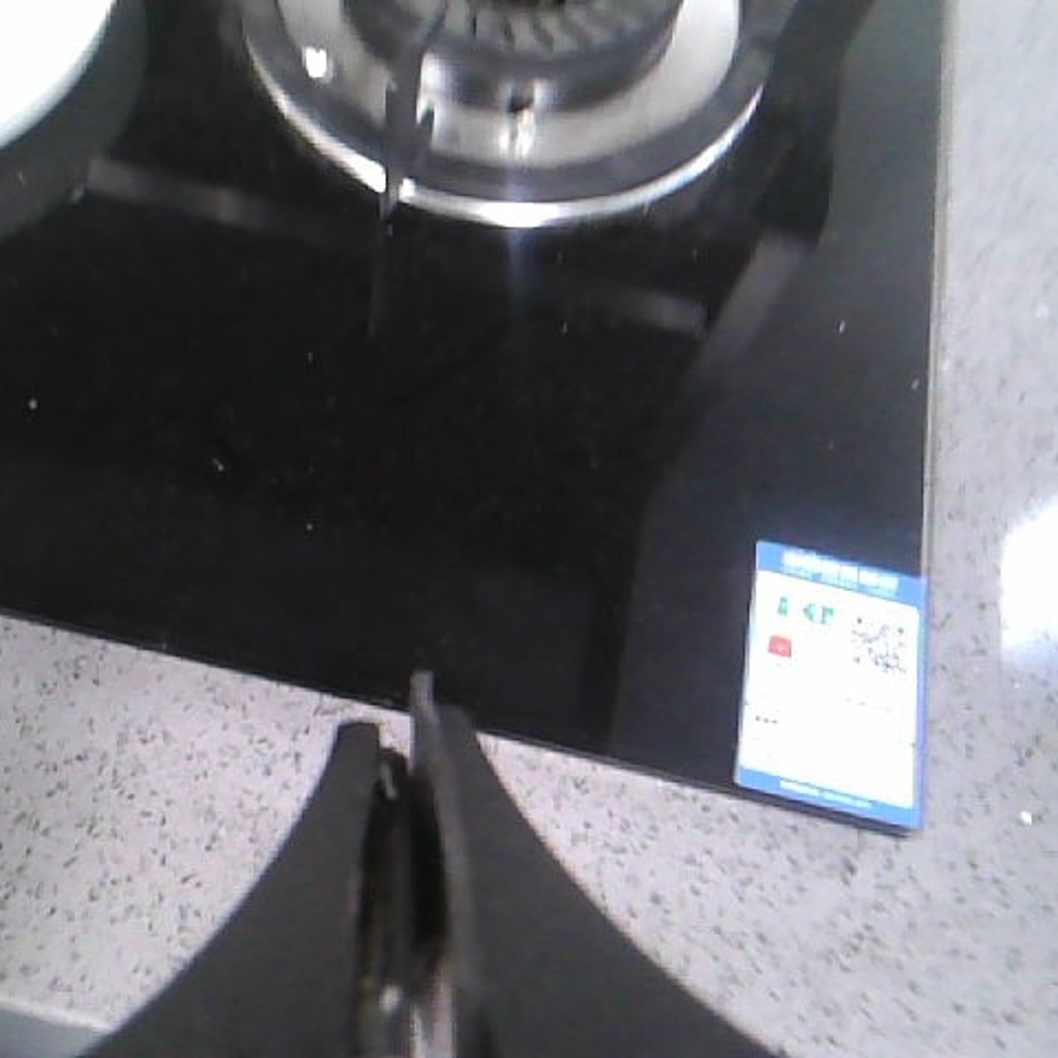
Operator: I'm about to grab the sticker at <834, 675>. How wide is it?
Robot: Maybe 46 mm.
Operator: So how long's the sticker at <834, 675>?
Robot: Around 67 mm, longest side.
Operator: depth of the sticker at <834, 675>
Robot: It's about 283 mm away.
